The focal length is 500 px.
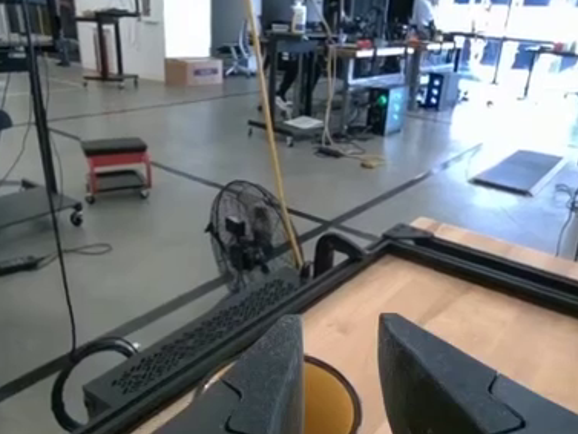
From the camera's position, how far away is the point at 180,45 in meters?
6.533

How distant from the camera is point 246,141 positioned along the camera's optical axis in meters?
4.754

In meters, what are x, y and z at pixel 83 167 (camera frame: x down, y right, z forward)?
(-0.358, -1.513, 3.675)

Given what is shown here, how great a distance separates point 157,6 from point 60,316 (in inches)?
206.26

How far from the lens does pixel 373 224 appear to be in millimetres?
3105

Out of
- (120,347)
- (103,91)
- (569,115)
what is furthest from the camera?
(103,91)

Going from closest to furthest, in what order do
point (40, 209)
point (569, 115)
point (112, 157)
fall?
point (40, 209), point (112, 157), point (569, 115)

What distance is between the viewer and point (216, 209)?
79.40 inches

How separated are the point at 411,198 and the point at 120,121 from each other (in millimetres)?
3096

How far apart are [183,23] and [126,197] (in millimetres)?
3926

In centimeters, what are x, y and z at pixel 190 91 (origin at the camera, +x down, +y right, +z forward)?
(-162.9, -127.9, 655.7)

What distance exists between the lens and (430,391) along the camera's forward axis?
0.074m

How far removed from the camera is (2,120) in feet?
9.589

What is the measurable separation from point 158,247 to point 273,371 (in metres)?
2.714

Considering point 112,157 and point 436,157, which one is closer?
point 112,157

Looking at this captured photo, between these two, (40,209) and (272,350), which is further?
(40,209)

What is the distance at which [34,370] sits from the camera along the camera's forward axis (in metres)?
1.762

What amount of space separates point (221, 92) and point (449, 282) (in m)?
6.354

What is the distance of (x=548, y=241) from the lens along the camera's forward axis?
2972 mm

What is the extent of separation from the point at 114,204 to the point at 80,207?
313 mm

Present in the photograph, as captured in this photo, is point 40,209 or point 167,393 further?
point 40,209

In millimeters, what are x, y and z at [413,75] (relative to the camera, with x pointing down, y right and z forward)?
(-1581, 1396, 5663)

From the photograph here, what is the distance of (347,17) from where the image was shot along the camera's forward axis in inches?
194.42
